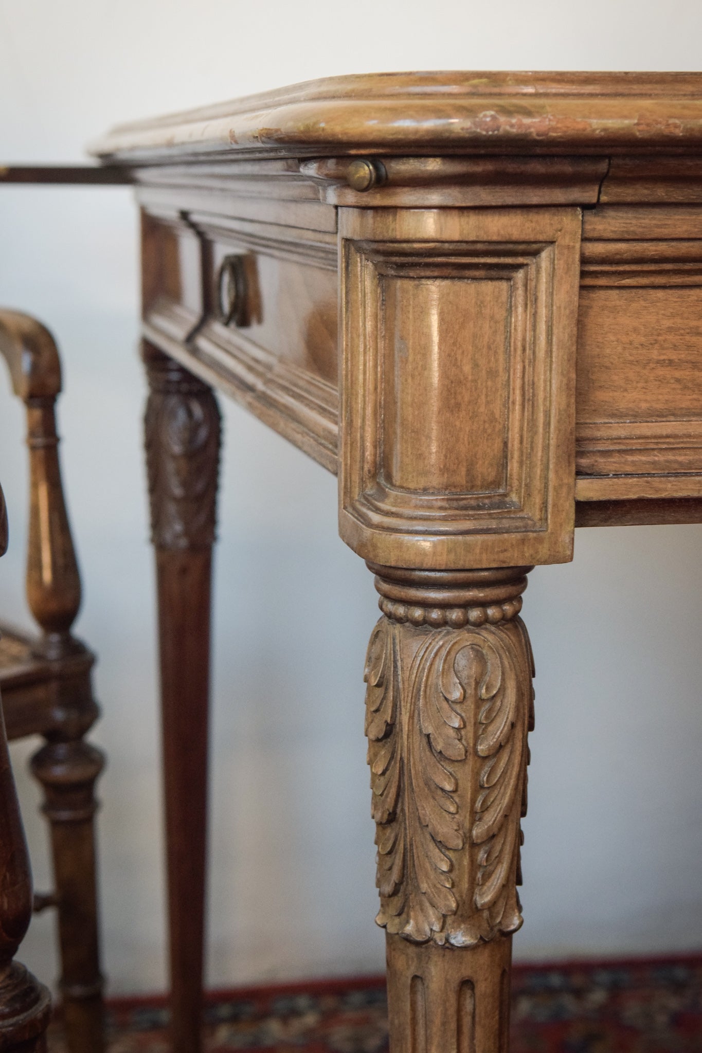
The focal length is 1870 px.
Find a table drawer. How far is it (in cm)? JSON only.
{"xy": [252, 317], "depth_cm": 106.6}
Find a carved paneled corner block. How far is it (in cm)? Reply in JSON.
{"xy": [460, 385], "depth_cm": 79.5}
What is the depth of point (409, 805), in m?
0.835
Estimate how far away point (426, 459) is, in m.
0.801
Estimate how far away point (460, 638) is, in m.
0.820
